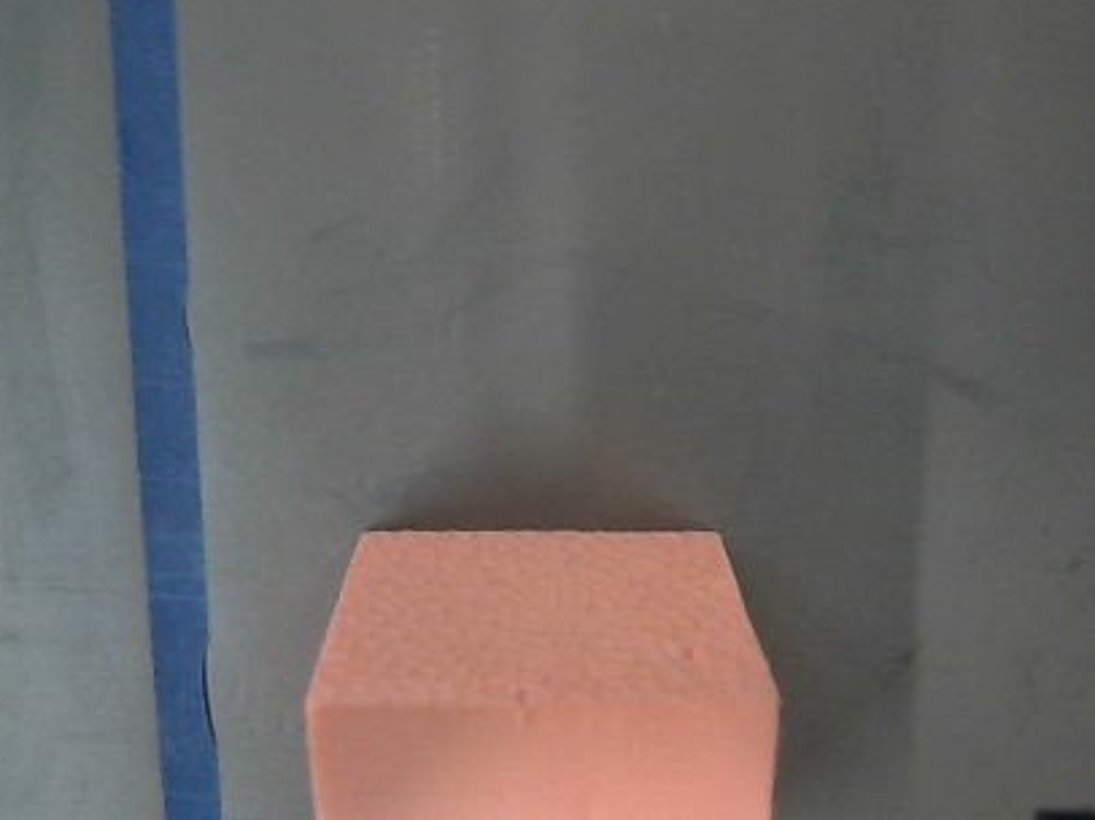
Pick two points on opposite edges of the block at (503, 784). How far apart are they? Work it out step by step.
Physical size ≈ 5.7 cm
Edge pixels: (311, 784), (772, 784)
Apparent size = 772 − 311 = 461 px
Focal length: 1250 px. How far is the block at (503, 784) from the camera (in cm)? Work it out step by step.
Depth = focal length × physical size / apparent size = 1250 × 5.7 / 461 = 15.5 cm
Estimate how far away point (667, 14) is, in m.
0.19
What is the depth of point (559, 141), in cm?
19.3
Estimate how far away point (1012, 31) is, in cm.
18.9
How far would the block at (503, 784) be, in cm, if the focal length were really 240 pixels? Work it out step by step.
Depth = focal length × physical size / apparent size = 240 × 5.7 / 461 = 3.0 cm
